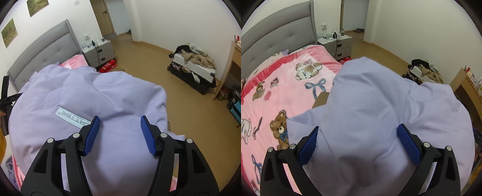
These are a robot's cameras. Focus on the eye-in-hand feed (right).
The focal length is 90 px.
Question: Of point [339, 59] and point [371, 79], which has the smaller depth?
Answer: Point [371, 79]

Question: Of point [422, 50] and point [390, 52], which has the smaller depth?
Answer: Point [422, 50]

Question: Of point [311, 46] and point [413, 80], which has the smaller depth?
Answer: Point [311, 46]

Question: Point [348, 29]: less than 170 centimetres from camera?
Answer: No

